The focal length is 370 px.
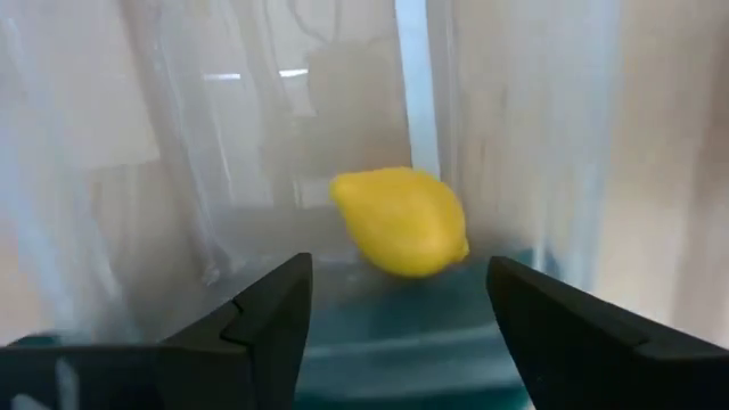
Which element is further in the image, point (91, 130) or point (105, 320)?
point (105, 320)

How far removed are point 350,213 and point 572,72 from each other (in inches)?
4.56

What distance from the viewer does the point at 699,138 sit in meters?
0.173

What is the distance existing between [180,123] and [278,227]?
6.4 centimetres

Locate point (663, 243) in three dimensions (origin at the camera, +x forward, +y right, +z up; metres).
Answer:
(0.190, 0.155, -0.018)

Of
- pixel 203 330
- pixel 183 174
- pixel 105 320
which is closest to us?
pixel 203 330

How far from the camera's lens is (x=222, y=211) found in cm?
17.7

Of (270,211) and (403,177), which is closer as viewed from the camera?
(403,177)

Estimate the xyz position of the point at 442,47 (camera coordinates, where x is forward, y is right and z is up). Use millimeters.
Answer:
(155, 33, 68)

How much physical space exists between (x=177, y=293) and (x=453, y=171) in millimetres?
152

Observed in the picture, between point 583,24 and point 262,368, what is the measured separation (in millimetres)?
179

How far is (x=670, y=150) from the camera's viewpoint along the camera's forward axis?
6.86 inches

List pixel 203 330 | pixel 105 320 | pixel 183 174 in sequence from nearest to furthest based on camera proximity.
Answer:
pixel 203 330 < pixel 183 174 < pixel 105 320

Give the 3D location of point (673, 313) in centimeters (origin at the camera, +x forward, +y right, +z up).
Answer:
(20.3, 17.2, -5.8)

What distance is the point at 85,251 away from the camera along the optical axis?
0.182m

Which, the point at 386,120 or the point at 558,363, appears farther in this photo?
the point at 386,120

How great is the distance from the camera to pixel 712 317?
0.204 metres

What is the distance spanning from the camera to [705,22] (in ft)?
0.515

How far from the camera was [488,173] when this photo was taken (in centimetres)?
17.6

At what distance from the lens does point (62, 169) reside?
0.168 m

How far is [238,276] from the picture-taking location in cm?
18.9

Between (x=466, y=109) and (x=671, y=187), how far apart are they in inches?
4.36

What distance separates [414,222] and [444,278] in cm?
5.5
